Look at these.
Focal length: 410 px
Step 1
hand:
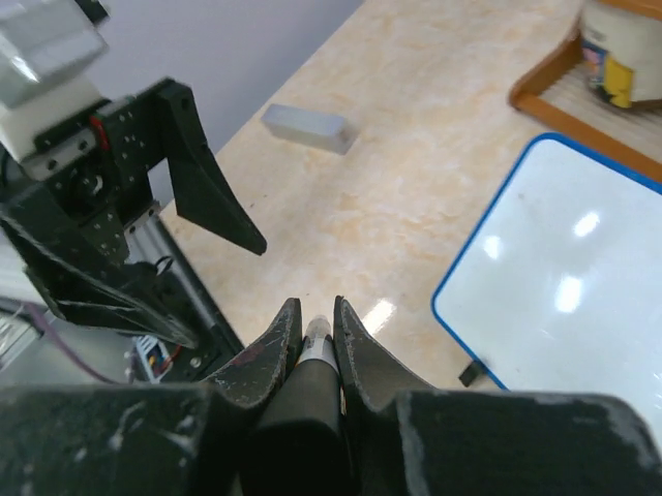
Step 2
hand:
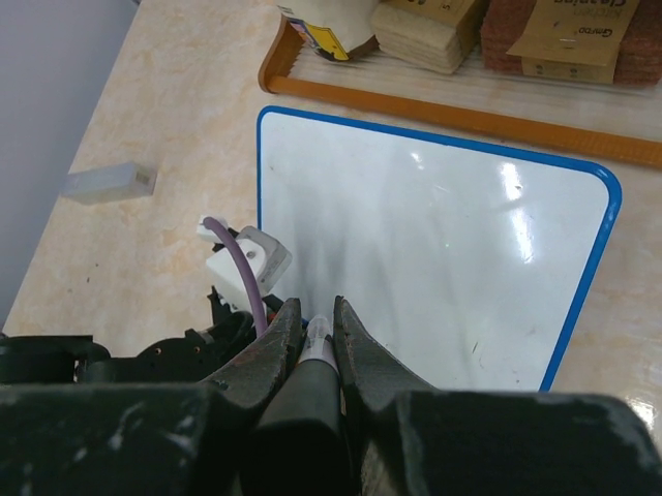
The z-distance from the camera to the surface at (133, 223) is 627 mm.
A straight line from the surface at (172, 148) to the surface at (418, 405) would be 674 mm long.
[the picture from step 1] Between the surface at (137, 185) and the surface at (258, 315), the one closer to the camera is the surface at (137, 185).
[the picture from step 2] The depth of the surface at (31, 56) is 705 mm.
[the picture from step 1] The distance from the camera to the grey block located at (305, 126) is 632 mm.
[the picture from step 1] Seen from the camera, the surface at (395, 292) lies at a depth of 490 mm.
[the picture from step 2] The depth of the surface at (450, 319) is 322 mm.
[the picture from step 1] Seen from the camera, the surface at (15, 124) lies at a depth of 189 mm.
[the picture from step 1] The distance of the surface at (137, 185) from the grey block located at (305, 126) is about 412 mm.
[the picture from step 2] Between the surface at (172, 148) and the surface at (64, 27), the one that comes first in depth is the surface at (172, 148).
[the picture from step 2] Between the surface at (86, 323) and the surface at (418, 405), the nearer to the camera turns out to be the surface at (418, 405).
